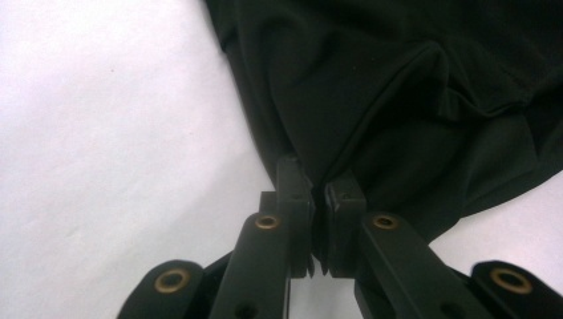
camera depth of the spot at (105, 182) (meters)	0.107
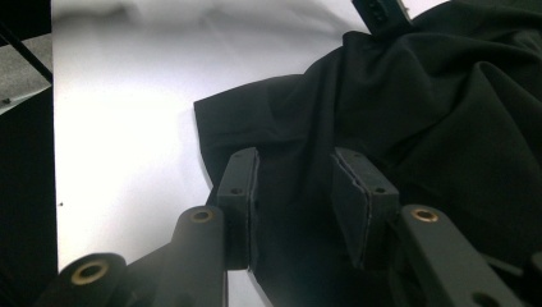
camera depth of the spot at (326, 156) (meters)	0.131
